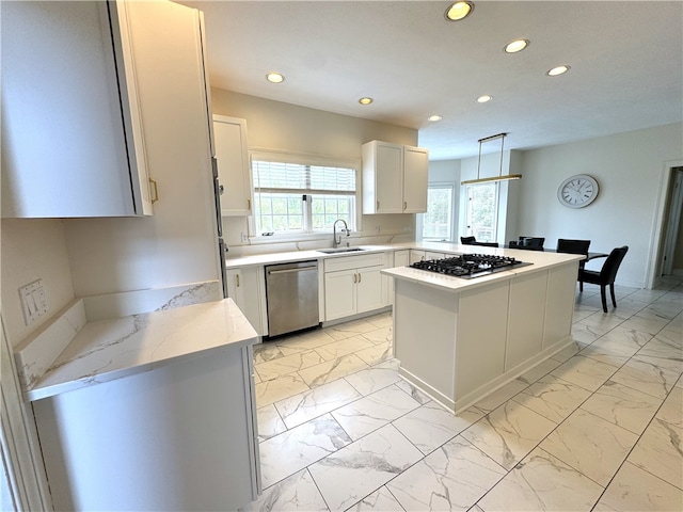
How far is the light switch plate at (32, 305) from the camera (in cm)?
95.2
